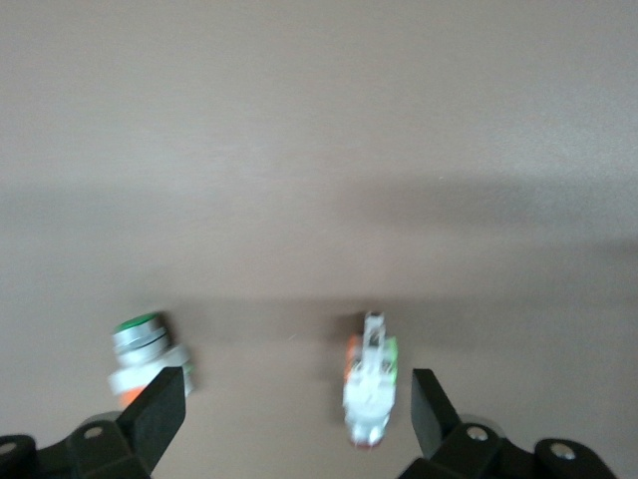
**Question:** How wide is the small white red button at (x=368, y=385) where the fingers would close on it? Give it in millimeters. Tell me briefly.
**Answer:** roughly 32mm

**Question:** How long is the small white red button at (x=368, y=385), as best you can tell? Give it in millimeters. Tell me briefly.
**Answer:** Roughly 86mm at its longest.

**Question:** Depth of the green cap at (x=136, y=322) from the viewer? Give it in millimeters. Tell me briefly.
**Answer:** 263mm from the camera.

